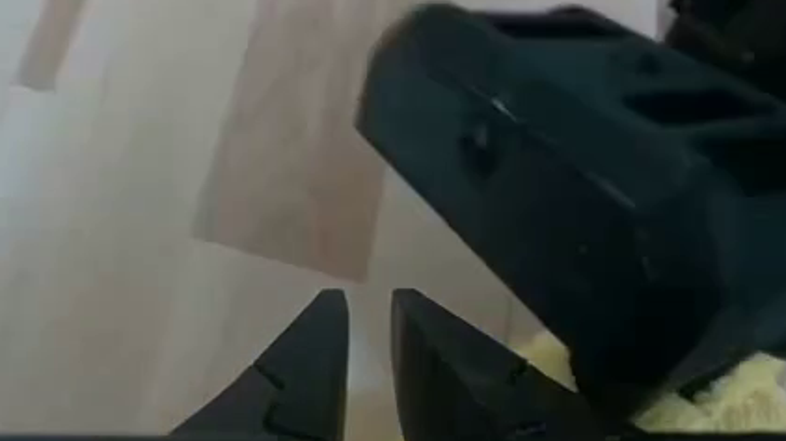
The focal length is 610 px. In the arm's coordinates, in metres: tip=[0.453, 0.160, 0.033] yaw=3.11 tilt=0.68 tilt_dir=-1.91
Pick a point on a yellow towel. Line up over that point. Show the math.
Yellow towel: pixel (744, 406)
Spot straight below the gripper: (306, 331)
Gap right in the image ≈ 0.132 m
Gap up in the image ≈ -0.020 m
Image right, in the arm's axes = (cos(yaw), sin(yaw)) = (cos(3.11), sin(3.11)) = (-1.000, 0.032)
Image up, in the arm's axes = (-sin(yaw), cos(yaw)) = (-0.032, -1.000)
Move = gap right × image right + gap up × image up = 0.132 × (-1.000, 0.032) + (-0.020) × (-0.032, -1.000) = (-0.131, 0.024) m
Goal = tip + move = (0.453, 0.160) + (-0.131, 0.024) = (0.322, 0.184) m
Length of the move = √((-0.131)² + 0.024²) = 0.133 m
Lined up before the move (within 0.02 m)? 0.133 ≥ 0.02, so no
